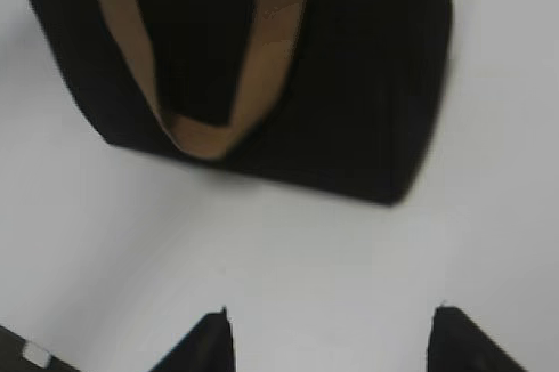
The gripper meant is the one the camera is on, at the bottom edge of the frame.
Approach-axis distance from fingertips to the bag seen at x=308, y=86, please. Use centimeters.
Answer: Around 23.8 cm to go.
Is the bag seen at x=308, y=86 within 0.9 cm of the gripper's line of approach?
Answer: nope
